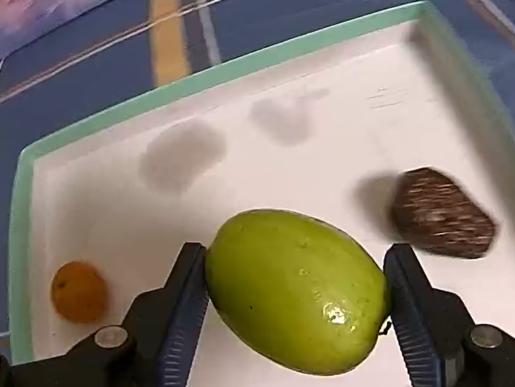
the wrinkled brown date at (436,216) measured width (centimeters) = 3
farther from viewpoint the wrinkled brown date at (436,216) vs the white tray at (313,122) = white tray
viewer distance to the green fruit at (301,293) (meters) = 0.09
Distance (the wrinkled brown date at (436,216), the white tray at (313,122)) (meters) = 0.10
